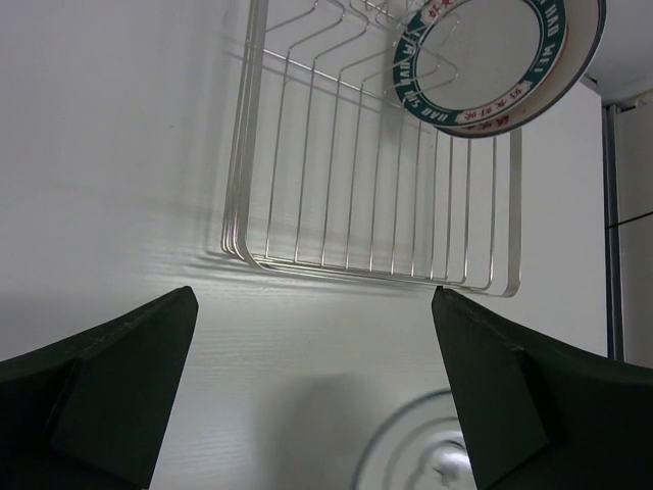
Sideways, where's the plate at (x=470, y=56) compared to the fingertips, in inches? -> 6.4 inches to the right, more or less.
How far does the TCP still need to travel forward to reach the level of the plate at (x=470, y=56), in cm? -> Looks like 35.2 centimeters.
